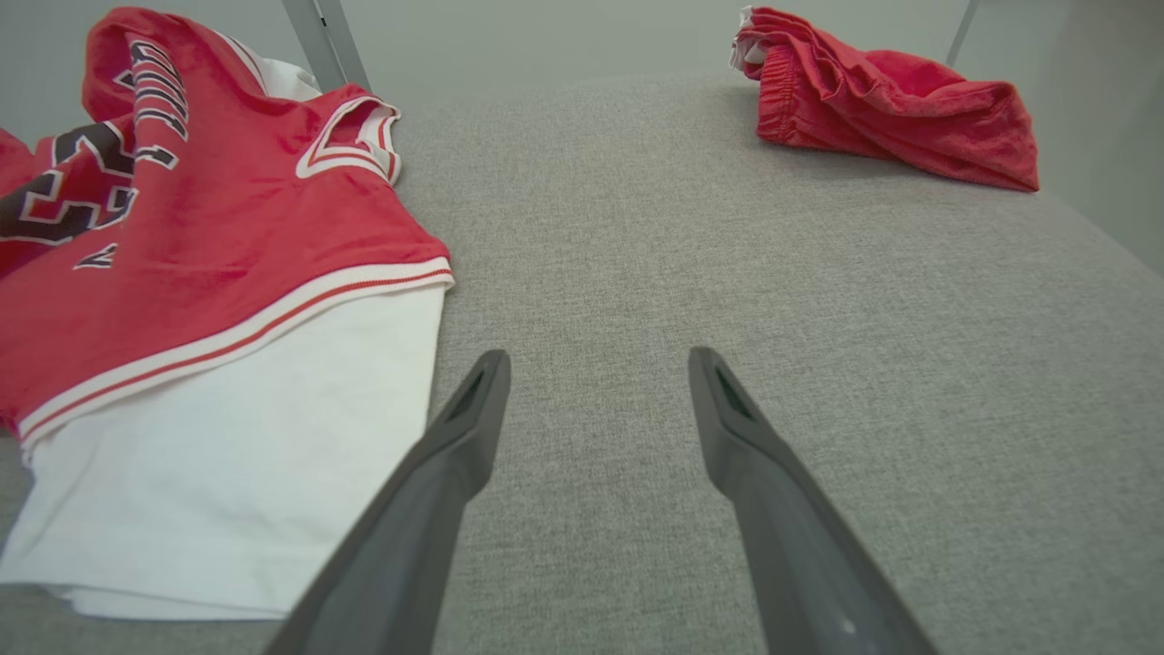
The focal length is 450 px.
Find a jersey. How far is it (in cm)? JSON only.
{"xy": [204, 215], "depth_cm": 21.4}
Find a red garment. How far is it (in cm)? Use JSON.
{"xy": [878, 103], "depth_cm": 21.3}
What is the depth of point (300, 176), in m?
0.246
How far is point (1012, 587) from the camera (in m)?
0.124
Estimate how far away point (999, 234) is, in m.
0.218
